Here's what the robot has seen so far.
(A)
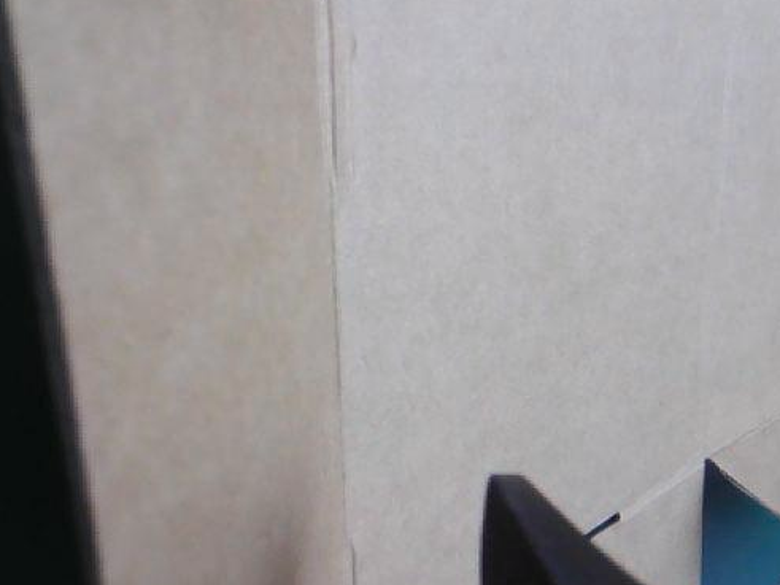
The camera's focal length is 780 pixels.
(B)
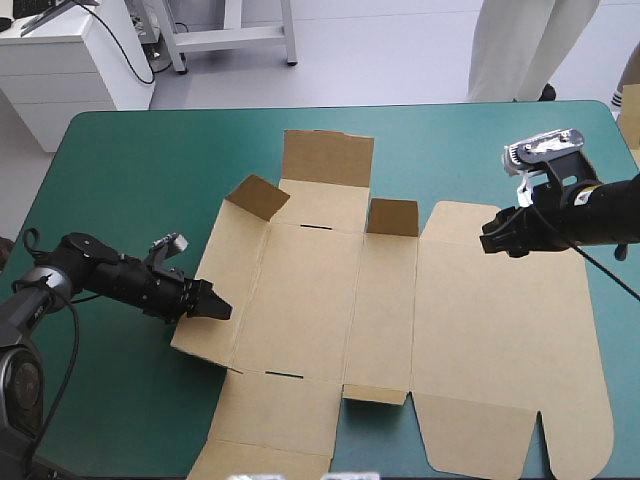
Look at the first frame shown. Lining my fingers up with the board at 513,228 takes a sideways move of 4.3 centimetres to the right.
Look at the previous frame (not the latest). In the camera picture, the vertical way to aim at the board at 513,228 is up.
